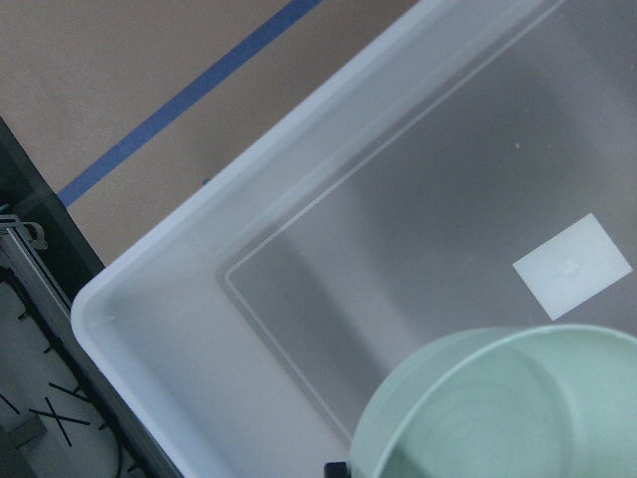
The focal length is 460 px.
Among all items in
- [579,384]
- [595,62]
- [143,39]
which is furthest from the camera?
[143,39]

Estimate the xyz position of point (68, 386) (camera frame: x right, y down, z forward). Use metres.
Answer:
(-0.603, 0.349, 1.111)

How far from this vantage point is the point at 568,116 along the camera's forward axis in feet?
0.736

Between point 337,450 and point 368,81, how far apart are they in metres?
0.195

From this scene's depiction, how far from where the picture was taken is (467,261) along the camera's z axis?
0.776 feet

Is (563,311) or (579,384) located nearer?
(579,384)

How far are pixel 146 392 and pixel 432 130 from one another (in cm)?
17.6

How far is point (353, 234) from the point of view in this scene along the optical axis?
0.244 m

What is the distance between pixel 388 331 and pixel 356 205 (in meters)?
0.068

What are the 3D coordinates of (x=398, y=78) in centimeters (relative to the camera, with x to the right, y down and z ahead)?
(4.0, -8.2, 23.2)

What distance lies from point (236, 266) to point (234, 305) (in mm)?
22

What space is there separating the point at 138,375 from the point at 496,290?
0.171 metres

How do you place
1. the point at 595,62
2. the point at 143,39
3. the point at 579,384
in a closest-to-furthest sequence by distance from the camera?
the point at 579,384, the point at 595,62, the point at 143,39

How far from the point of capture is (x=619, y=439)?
0.564 feet

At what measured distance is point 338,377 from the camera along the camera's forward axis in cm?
25.1

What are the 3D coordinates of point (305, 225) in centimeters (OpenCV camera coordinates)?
(-0.7, -0.9, 24.7)

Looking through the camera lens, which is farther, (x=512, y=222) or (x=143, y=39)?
(x=143, y=39)

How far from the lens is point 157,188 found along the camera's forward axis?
25.8 cm

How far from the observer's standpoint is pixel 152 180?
0.258m

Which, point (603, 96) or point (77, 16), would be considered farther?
point (77, 16)

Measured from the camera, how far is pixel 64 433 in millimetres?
1129

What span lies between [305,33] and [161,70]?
0.265ft

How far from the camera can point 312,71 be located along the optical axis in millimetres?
241
